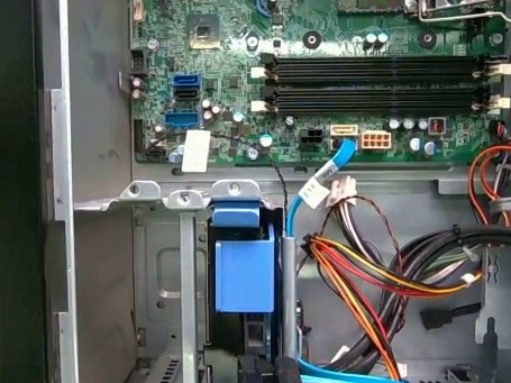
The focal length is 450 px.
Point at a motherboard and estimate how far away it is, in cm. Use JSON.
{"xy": [282, 40], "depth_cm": 29.1}
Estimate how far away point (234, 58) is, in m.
0.292
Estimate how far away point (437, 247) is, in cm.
25.9
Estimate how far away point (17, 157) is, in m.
0.144
